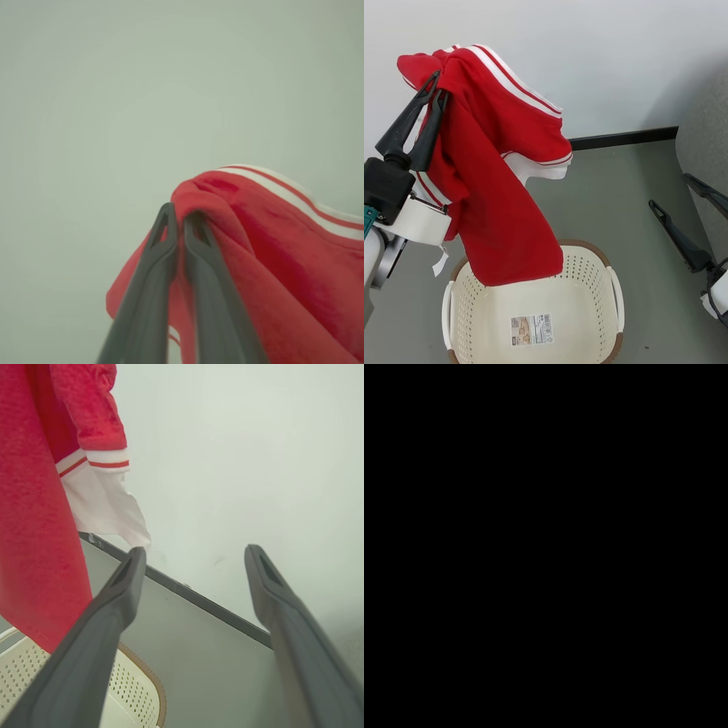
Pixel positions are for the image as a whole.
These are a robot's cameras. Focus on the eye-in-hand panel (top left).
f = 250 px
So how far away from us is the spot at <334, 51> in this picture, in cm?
59.5 cm, roughly.
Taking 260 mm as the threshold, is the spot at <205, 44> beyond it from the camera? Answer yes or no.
yes
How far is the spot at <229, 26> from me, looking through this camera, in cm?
It's roughly 49.4 cm from the lens.
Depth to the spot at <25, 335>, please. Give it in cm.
About 37.0 cm.
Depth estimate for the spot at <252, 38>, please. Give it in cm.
Somewhere near 51.3 cm.
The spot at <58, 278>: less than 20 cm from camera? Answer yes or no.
no
